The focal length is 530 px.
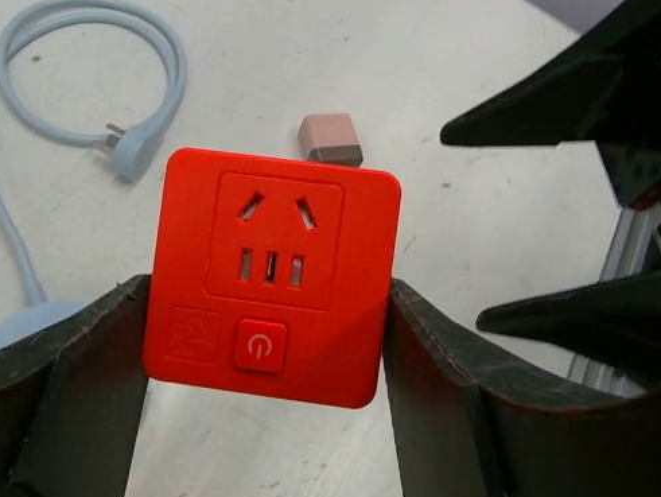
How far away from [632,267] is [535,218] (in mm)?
91

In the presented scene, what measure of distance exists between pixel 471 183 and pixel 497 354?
39.1cm

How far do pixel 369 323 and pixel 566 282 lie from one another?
0.377 m

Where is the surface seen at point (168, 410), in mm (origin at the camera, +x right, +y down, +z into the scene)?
(-103, 102, 331)

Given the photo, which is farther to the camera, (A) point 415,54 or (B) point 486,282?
(A) point 415,54

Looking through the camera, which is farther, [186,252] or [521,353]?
[521,353]

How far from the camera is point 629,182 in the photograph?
0.242 metres

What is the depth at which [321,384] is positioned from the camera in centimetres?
13.0

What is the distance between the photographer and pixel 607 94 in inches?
9.09

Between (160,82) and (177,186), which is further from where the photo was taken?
(160,82)

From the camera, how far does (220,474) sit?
1.072ft

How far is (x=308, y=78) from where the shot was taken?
458mm

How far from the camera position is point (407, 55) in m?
0.502

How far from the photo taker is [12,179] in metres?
0.351

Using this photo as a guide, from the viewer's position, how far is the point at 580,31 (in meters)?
0.625

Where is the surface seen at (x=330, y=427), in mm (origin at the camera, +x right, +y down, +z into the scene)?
(-1, 119, 358)

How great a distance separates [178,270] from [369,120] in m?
0.359

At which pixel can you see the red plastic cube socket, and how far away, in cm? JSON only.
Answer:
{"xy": [268, 274], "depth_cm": 13.0}
